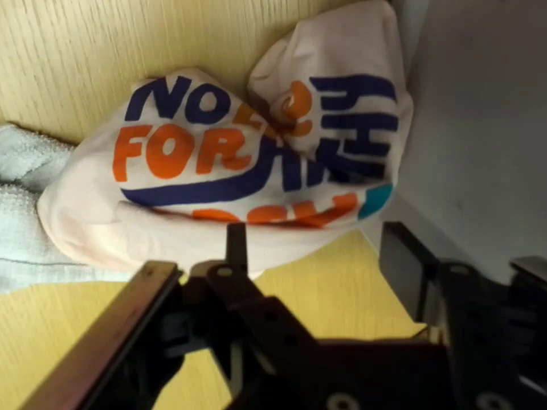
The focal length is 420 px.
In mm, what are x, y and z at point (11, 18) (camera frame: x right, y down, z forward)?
(-168, -120, 258)

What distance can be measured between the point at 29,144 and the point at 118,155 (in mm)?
97

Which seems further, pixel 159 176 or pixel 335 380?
pixel 159 176

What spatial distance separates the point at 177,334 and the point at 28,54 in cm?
24.5

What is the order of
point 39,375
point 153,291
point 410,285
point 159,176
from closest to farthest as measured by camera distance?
point 153,291
point 410,285
point 159,176
point 39,375

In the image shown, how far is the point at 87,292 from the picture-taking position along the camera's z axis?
0.347 meters

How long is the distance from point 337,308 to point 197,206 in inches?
9.16

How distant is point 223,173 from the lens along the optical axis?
0.214m

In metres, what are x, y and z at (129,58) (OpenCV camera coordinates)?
(-0.098, -0.099, 0.279)

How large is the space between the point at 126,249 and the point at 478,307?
18.8 centimetres

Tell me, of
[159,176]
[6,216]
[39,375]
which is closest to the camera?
[159,176]

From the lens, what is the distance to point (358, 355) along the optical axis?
92 mm

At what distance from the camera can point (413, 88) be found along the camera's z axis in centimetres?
26.7

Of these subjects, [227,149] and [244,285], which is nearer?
[244,285]

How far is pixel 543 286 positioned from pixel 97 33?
0.277m

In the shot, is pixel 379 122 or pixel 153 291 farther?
pixel 379 122

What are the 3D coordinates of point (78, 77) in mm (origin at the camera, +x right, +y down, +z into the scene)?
(-133, -87, 278)

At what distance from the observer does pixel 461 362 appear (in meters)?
0.079

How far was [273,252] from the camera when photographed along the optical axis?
0.215m

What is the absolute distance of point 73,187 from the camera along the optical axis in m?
0.235

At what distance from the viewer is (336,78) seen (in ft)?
0.807

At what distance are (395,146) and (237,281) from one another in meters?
0.153

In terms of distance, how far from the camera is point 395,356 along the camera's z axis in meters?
0.093
